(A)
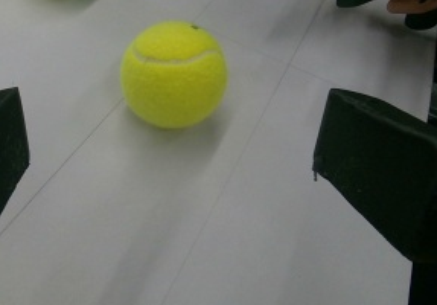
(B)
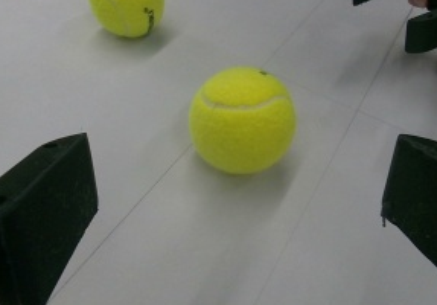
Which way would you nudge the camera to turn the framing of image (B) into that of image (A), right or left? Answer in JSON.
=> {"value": "right"}
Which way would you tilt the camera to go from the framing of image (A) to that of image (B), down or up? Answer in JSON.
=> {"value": "up"}
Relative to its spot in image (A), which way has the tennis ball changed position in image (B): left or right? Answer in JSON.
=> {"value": "right"}
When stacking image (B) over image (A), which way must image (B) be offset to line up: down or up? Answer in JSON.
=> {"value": "up"}
